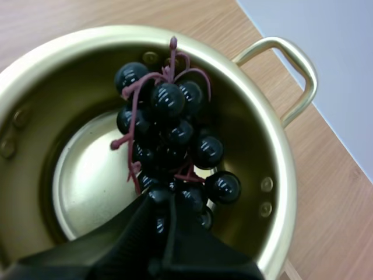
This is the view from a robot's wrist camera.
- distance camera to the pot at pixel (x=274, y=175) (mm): 131
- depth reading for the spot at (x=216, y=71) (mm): 132
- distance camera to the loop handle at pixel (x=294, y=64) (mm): 138
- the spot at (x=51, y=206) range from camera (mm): 141
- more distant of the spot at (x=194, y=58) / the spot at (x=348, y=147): spot at (x=348, y=147)
